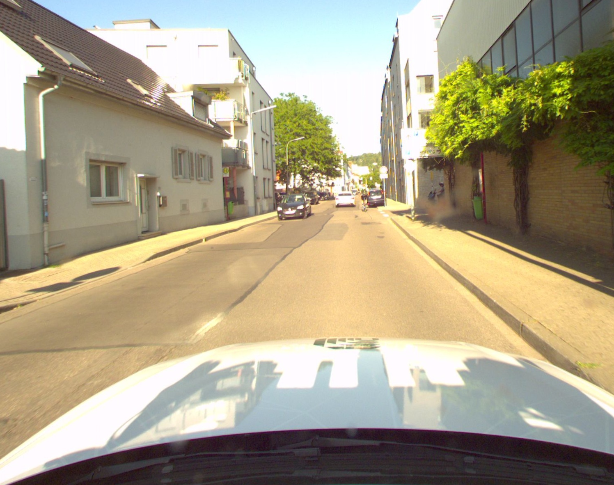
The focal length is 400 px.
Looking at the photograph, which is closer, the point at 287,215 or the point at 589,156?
the point at 589,156

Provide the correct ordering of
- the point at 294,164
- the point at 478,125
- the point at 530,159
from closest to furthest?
the point at 478,125
the point at 530,159
the point at 294,164

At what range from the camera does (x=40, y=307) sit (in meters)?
7.39

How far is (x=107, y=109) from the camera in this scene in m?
12.3

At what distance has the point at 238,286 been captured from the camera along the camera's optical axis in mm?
7238

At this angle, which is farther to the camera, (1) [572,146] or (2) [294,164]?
(2) [294,164]

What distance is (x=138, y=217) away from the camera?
14233 millimetres

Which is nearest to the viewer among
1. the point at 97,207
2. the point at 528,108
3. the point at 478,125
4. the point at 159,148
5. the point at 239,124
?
the point at 528,108

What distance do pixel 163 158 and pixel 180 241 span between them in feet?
12.1

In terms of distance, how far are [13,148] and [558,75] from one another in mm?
11389

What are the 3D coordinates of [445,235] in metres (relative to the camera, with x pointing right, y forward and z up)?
(3.95, 11.13, 0.20)

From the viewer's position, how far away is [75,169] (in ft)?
37.0

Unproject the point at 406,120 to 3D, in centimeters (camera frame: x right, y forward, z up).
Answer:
(821, 3124, 992)

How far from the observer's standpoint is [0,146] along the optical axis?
964cm

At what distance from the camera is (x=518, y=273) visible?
615cm

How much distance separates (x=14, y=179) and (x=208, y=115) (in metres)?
11.6

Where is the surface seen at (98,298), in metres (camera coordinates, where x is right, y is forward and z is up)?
(-3.60, 7.49, -0.91)

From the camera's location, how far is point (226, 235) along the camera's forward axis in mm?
16788

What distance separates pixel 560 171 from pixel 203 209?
51.3 ft

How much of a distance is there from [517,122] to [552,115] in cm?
126

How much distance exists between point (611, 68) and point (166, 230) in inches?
585

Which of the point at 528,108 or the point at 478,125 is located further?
the point at 478,125

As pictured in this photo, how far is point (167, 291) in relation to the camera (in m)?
7.42
